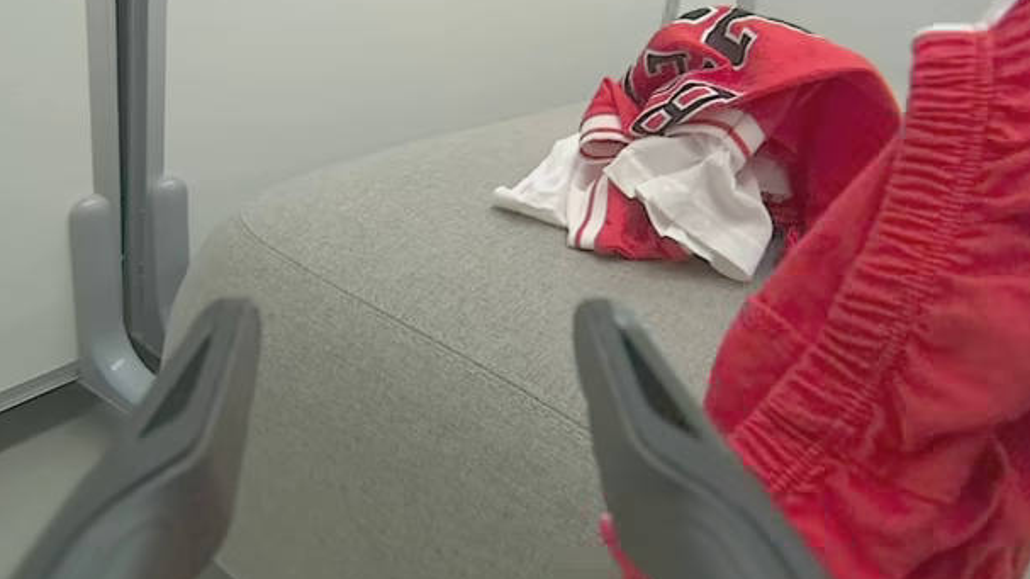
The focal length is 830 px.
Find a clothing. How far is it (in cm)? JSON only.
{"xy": [742, 116], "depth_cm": 41.1}
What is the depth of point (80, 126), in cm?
67.7
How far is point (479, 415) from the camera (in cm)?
37.9
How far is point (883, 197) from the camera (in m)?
0.186
